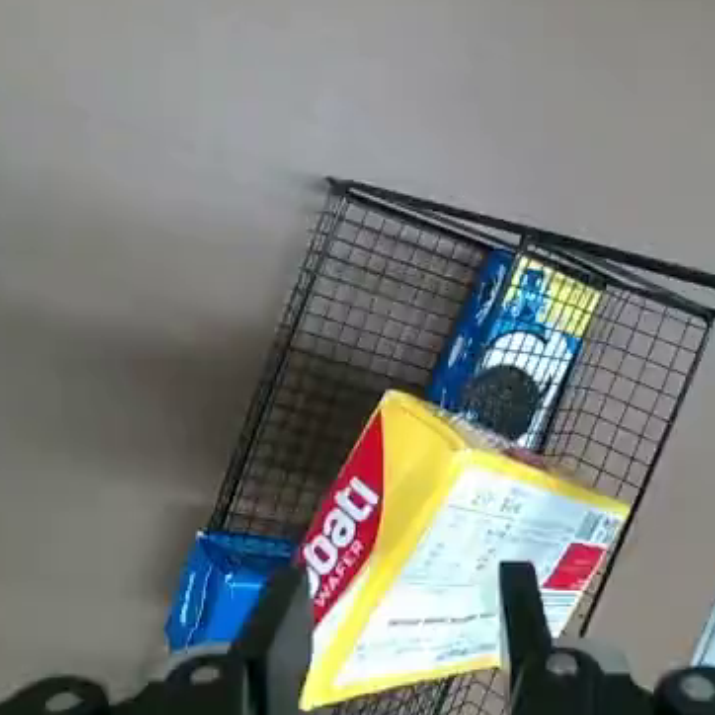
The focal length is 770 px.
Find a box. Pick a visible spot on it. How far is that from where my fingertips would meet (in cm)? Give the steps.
Where the fingertips would meet: at (409, 593), depth ≈ 15.6 cm
Box: at (516, 340), depth ≈ 46.4 cm
Ahead = object depth - fingertip depth = 46.4 - 15.6 = 30.8 cm
Right of the fingertips ≈ 4.8 cm
Down from the fingertips ≈ -4.5 cm
Straight-line distance = √(ahead² + right² + down²) = √(30.8² + 4.8² + (-4.5)²) = 31.5 cm
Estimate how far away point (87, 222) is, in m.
0.438
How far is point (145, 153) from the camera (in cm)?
44.0
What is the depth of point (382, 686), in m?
0.261
